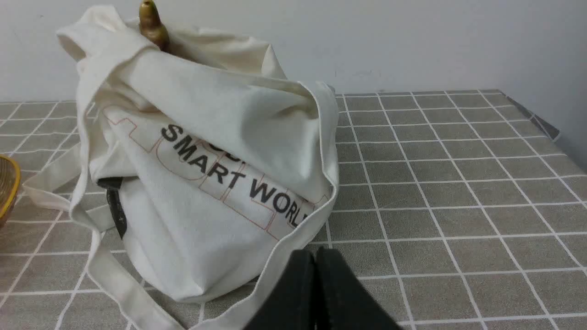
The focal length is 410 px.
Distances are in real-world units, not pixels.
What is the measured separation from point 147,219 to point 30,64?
40.0 cm

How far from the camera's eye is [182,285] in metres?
0.262

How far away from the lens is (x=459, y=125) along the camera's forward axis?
51.8cm

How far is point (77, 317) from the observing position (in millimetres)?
290

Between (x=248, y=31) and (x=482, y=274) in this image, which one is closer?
(x=482, y=274)

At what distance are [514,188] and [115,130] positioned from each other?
1.209ft

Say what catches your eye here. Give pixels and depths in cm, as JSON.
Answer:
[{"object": "bag", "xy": [201, 183], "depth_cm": 26.8}]

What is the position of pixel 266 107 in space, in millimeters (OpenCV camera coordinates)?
(-18, -41, 278)

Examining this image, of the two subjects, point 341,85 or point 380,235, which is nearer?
point 380,235

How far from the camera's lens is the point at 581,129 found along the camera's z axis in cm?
65.9

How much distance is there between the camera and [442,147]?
47.5 centimetres

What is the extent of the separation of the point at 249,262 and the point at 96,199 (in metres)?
0.201

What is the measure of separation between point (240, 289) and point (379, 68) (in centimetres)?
38.2

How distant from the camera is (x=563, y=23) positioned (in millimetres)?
542

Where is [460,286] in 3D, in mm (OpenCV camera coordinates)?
(126, 90, 316)

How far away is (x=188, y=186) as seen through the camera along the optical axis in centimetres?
26.1

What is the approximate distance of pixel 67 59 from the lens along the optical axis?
0.537 m
